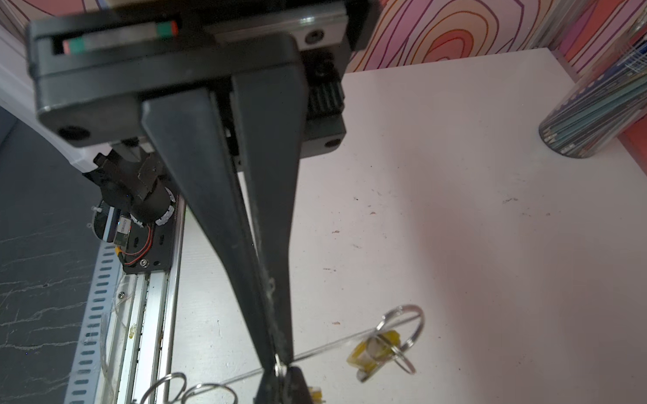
Input: Give me the depth of the spot at pixel (x=152, y=398).
A. 19.0 inches B. 5.2 inches C. 12.3 inches D. 8.0 inches
Output: C.
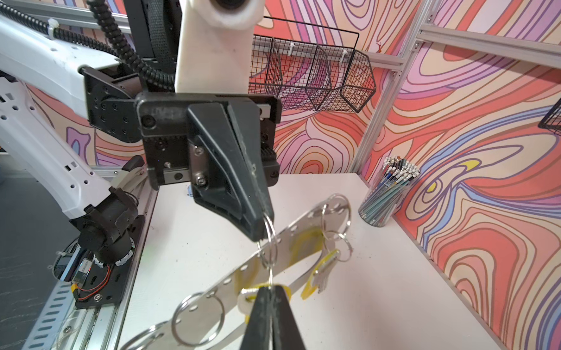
Input: Give me the depth of the spot at pixel (x=202, y=195).
A. 5.4 inches B. 2.5 inches
Output: A.
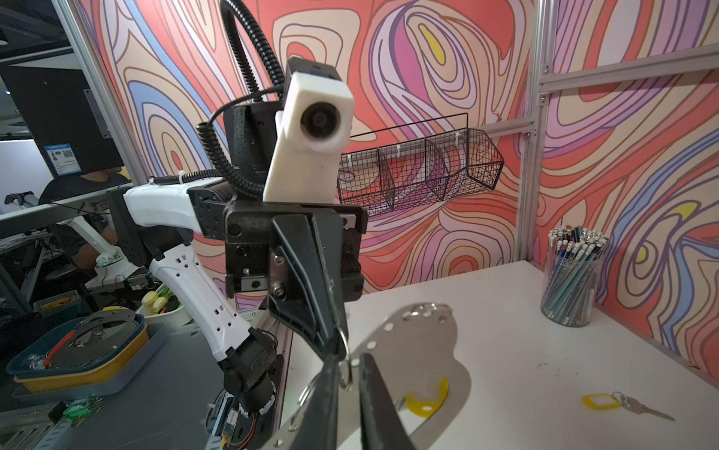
Input: Give me the depth of the spot at pixel (x=316, y=317).
A. 2.4 inches B. 17.2 inches C. 8.9 inches D. 4.7 inches
Output: D.
